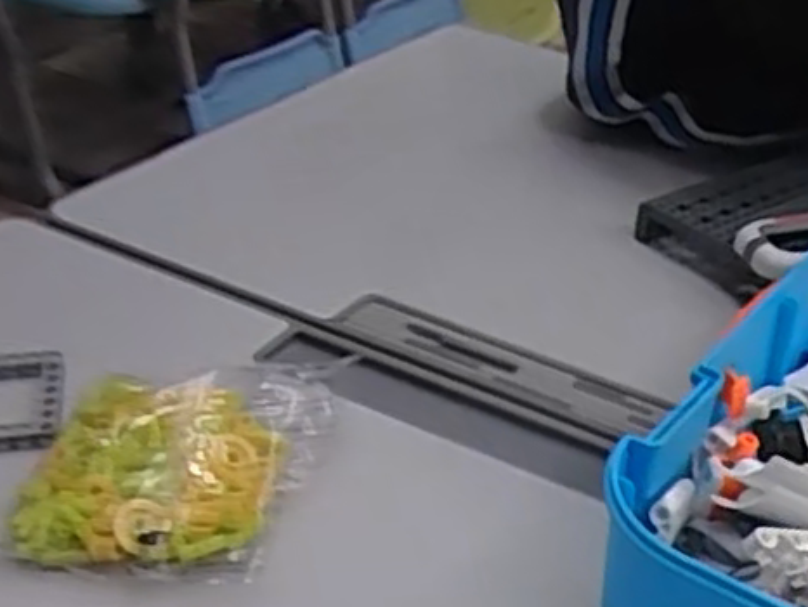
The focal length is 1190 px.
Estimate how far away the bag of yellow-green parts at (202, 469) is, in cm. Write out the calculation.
Opposite edges: (9, 552), (354, 359)
Physical span ≈ 18.6 cm
Span in pixels = sqrt((354 - 9)^2 + (552 - 359)^2) = 395 px
Depth = focal length * physical span / span in pixels = 1190 * 18.6 / 395 = 56.0 cm
